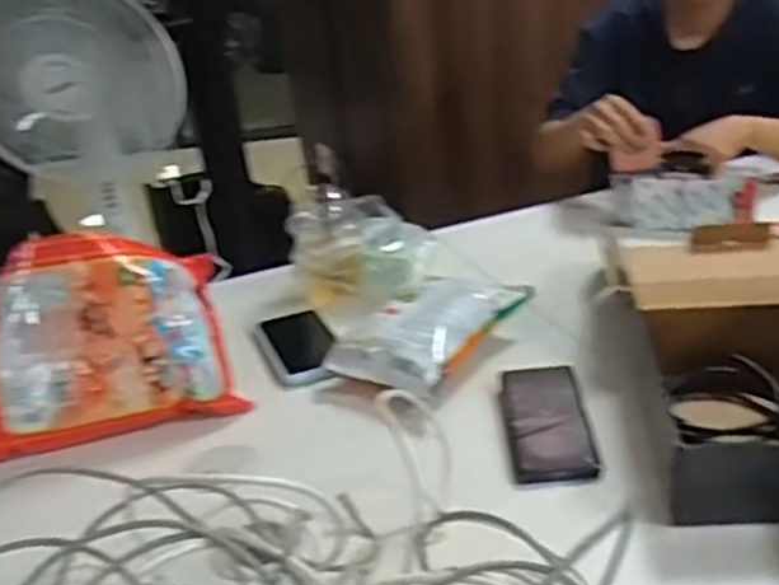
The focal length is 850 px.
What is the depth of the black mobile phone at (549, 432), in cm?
80.6
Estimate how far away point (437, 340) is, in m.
0.885
